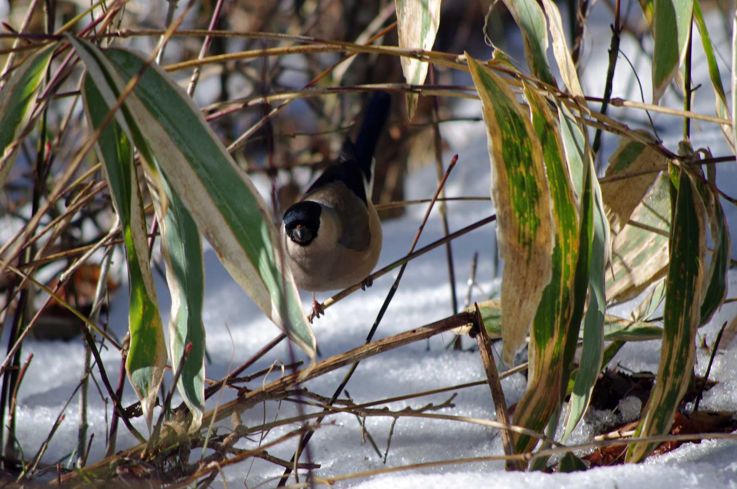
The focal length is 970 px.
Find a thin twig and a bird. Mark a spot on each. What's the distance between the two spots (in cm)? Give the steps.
Thin twig: at (442, 203), depth ~ 55.3 cm
Bird: at (339, 216), depth ~ 58.8 cm
Gap in the image plane ~ 6.0 cm
Depth gap = 58.8 - 55.3 = 3.5 cm
Straight-line distance = sqrt(gap in the image plane**2 + depth gap**2) = sqrt(6.0**2 + 3.5**2) = 6.9 cm
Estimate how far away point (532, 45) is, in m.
0.396
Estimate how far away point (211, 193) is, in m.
0.354
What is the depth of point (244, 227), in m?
0.354
